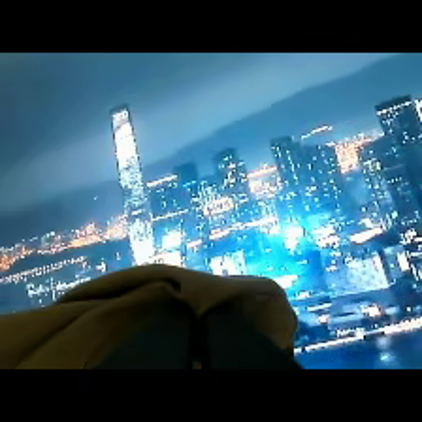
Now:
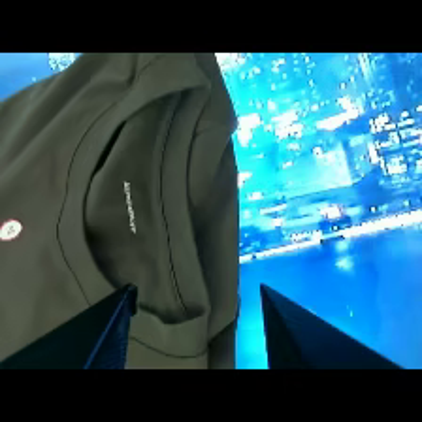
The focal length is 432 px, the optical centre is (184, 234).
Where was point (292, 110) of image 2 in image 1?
[330, 225]
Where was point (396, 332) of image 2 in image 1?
out of view
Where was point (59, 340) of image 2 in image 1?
on the gripper
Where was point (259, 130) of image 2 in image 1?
[303, 240]
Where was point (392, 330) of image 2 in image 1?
out of view
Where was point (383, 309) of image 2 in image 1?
out of view
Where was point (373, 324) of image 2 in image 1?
out of view
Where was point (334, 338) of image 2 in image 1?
on the gripper
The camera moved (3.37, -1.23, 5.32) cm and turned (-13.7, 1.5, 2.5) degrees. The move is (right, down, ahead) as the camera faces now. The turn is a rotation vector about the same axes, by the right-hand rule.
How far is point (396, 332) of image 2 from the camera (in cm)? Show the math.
In image 1: out of view, so can't triangulate
Depth ≈ 27.4 cm
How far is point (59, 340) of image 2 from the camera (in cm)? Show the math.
In image 1: it moves with the camera, so can't triangulate
Depth ≈ 13.2 cm
